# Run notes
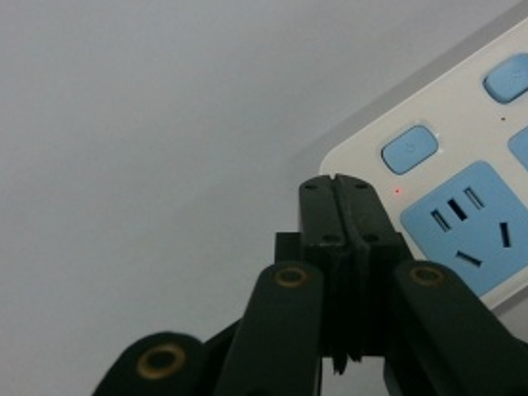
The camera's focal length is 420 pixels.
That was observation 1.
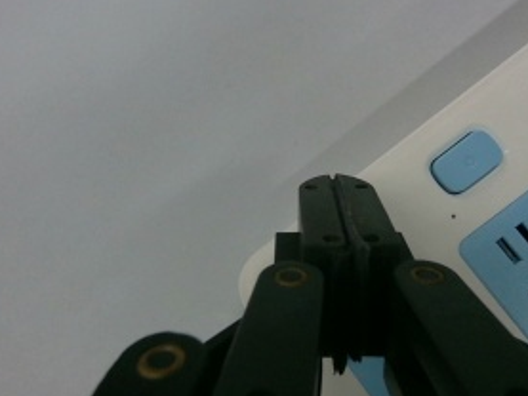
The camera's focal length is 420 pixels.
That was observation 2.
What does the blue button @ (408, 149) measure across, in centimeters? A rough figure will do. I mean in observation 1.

Around 1 cm across.

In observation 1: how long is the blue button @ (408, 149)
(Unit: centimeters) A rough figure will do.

I'd put the blue button @ (408, 149) at 2 cm.

